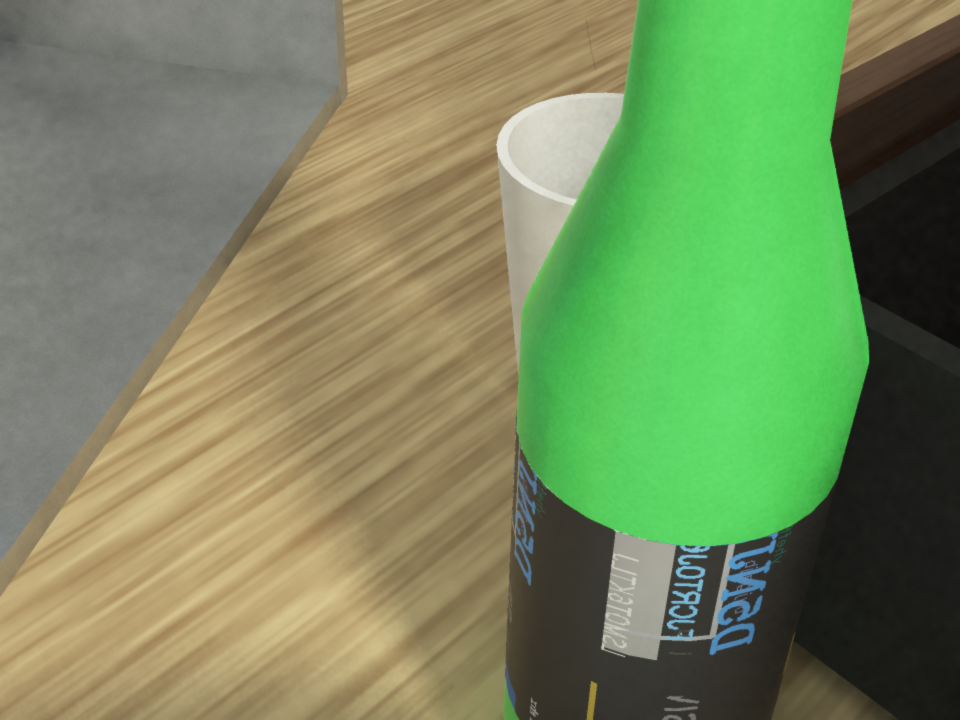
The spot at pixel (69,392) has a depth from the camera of 40 cm.
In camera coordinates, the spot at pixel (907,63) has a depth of 31 cm.
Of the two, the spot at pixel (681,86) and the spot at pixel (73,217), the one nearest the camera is the spot at pixel (681,86).
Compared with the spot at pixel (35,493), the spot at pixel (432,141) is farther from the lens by 18 cm.
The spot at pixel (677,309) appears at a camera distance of 19 cm.
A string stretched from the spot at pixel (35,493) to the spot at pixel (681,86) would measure 26 cm.
